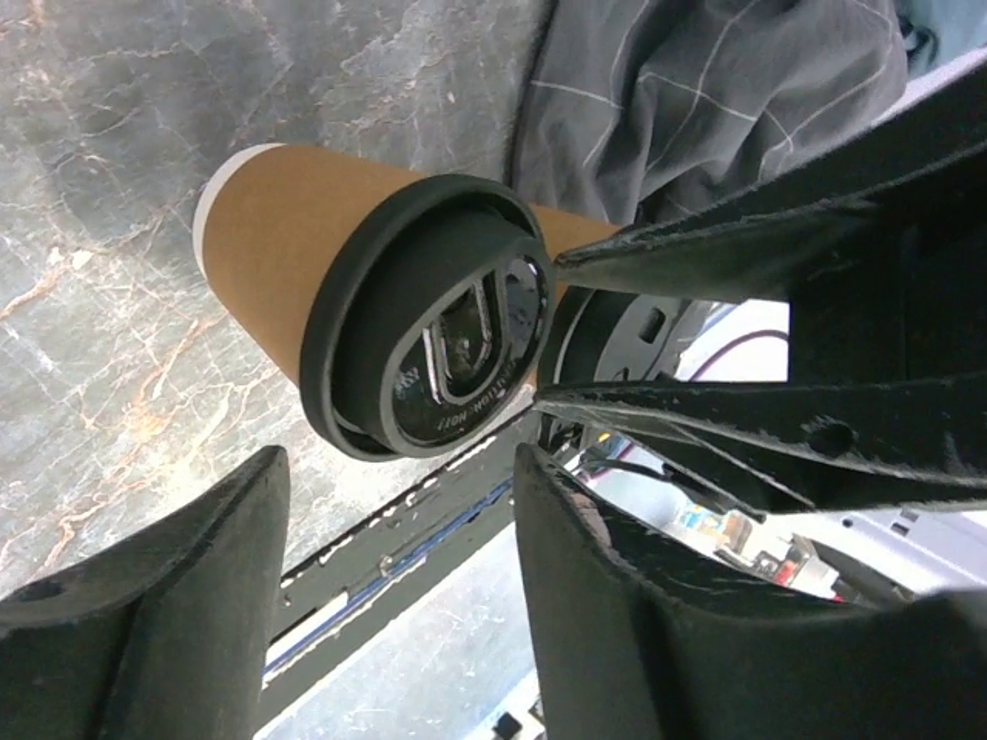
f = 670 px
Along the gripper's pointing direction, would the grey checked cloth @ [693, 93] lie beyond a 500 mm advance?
no
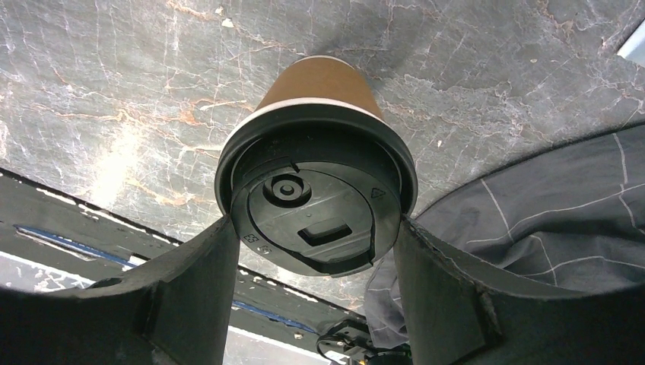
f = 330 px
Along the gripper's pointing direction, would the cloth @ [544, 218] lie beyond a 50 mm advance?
yes
